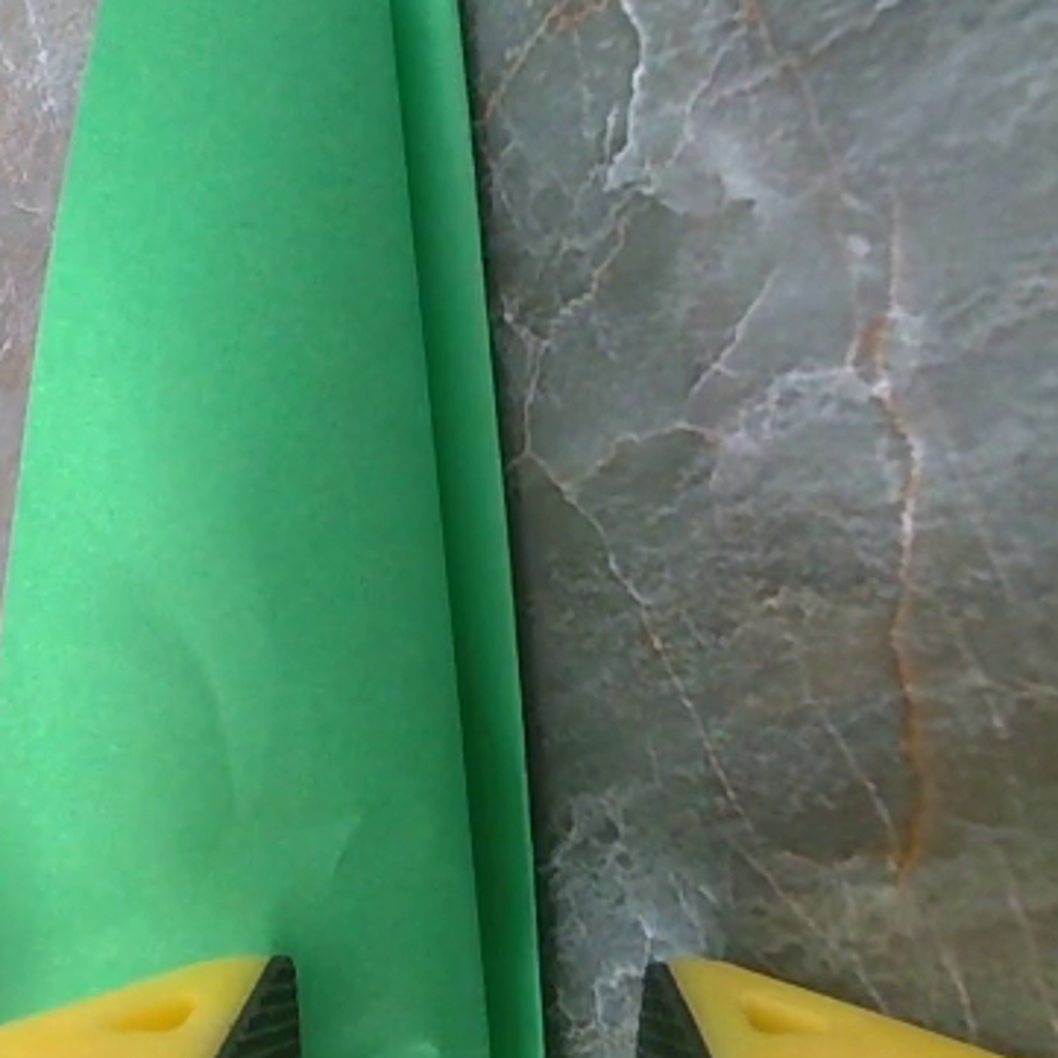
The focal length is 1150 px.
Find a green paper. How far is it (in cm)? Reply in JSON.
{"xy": [256, 748], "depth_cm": 9.9}
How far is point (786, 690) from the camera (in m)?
0.081
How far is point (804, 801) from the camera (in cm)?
8.2
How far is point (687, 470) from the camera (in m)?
0.084
